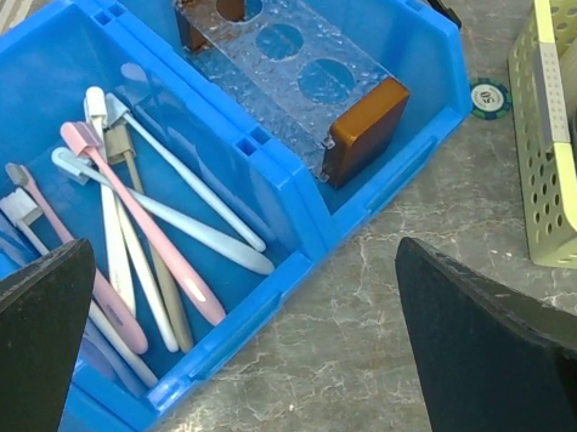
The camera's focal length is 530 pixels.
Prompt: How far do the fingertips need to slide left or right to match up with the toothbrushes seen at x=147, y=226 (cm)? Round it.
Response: 7 centimeters to the left

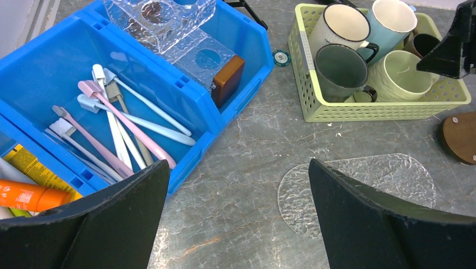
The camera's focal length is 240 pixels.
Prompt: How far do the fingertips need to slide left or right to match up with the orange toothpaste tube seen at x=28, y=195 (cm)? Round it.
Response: 24 centimeters to the left

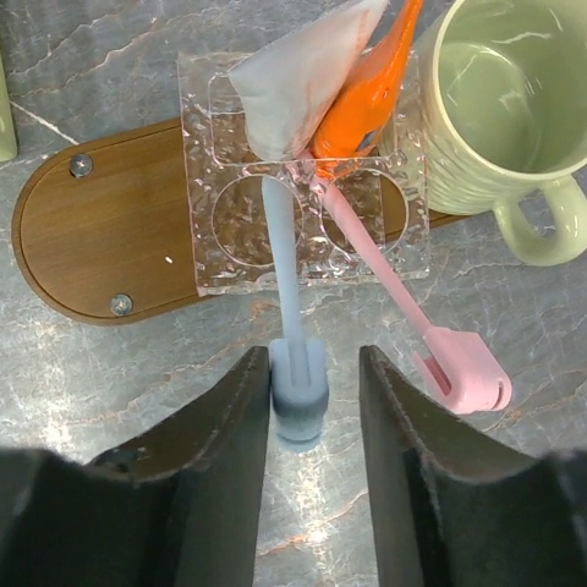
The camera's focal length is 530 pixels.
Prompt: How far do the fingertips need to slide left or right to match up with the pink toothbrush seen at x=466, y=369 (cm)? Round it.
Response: 4 centimeters to the right

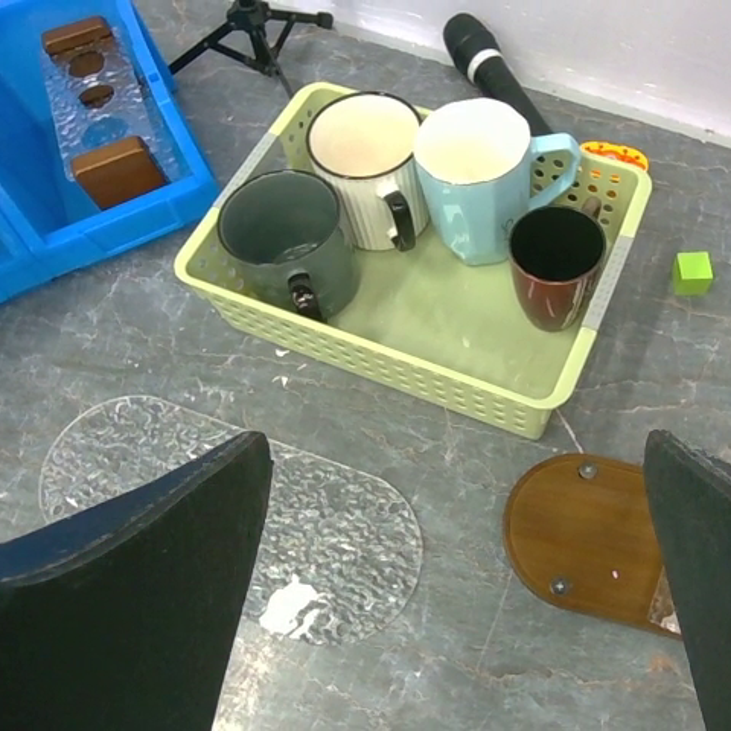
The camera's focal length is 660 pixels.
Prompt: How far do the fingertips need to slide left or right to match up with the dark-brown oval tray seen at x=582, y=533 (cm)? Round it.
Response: 8 centimeters to the right

